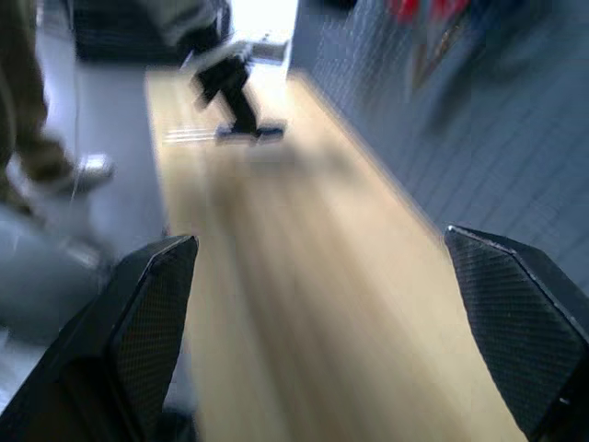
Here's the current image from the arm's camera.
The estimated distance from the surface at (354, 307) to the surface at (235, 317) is 10.9 cm.
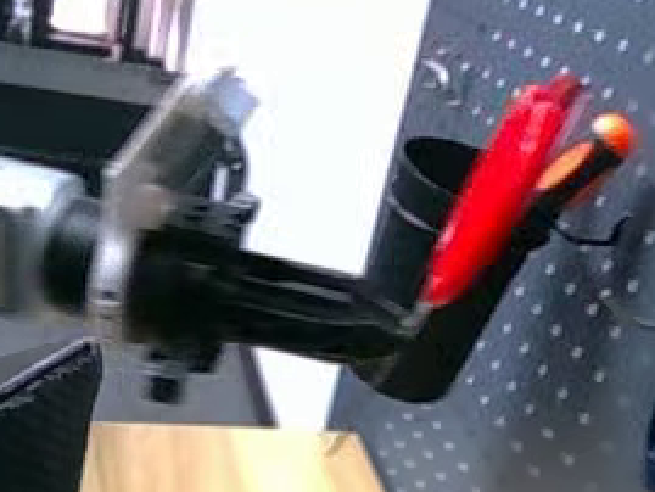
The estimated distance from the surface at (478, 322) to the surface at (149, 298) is 16.9 cm.
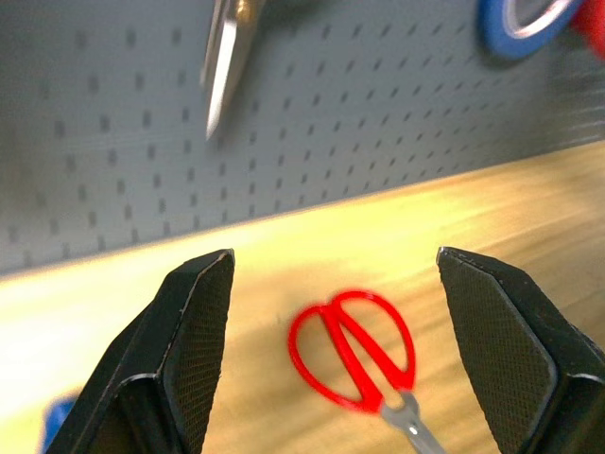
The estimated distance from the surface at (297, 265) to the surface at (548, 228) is 26.0 cm.
